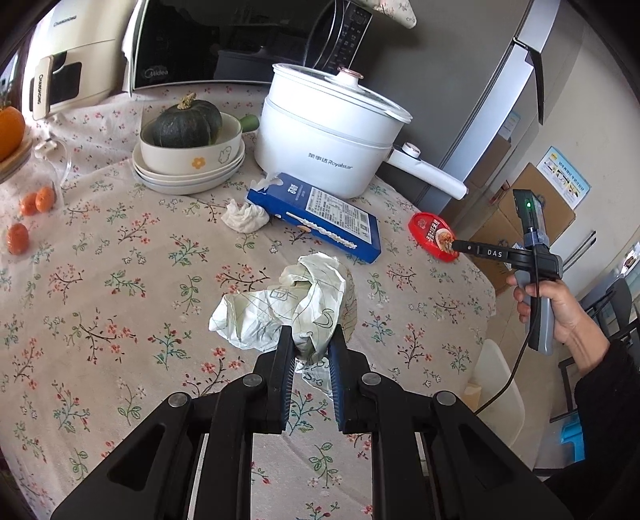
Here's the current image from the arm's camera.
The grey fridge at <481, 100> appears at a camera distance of 36.9 centimeters.
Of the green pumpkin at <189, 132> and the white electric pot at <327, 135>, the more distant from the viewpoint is the white electric pot.
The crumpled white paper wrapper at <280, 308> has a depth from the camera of 12.4 centimeters.
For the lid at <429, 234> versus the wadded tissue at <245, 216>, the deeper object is the lid.
